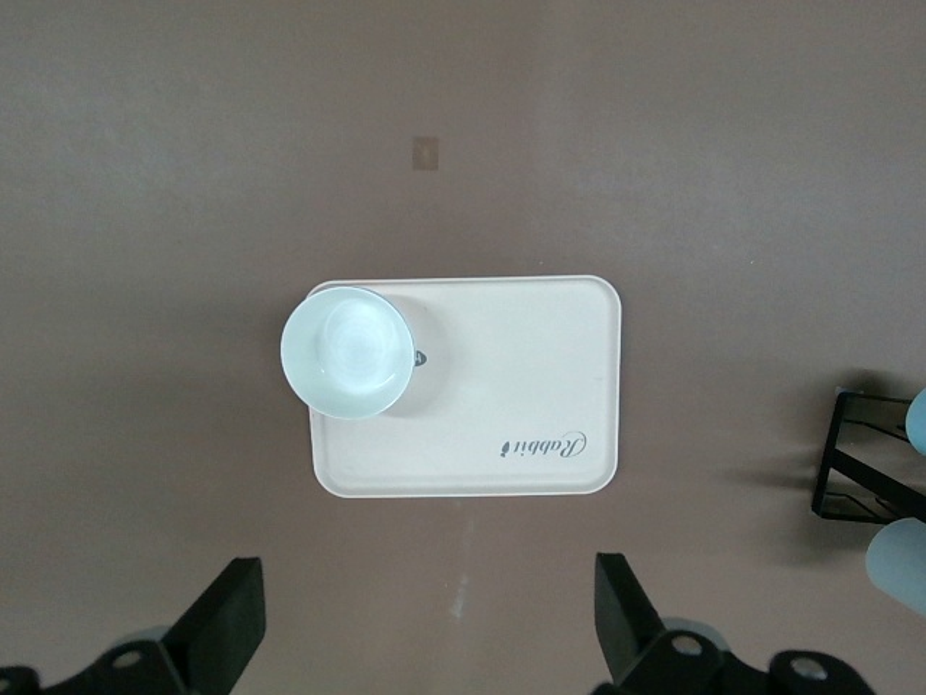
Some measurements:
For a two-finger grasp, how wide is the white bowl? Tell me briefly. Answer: Just about 12.0 centimetres.
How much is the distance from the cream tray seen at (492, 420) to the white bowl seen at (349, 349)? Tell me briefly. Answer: Best guess: 15.8 centimetres.
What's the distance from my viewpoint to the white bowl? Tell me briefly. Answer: Close to 53.6 centimetres.
